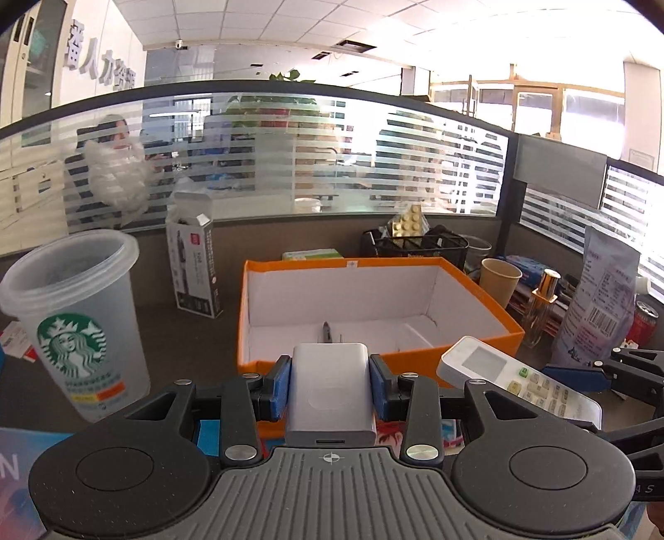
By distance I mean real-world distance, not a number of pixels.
Q: Any idea how far point (x=176, y=347) is from point (x=225, y=141)?
A: roughly 304 millimeters
Q: nearer the camera? point (x=367, y=72) or point (x=89, y=398)
A: point (x=89, y=398)
Q: At what distance from the camera does point (x=299, y=430) appear?
A: roughly 104 millimeters
Q: For this image, determine the depth of point (x=376, y=286).
A: roughly 442 millimeters
Q: Quick one: point (x=176, y=347) or point (x=512, y=70), which is farther out from the camera?
A: point (x=512, y=70)
Q: So is point (x=225, y=141) further from the camera than 900 millimeters, would you say?
A: no
Q: Length of the straight line joining point (x=299, y=430) and point (x=367, y=72)?
A: roughly 6021 millimeters
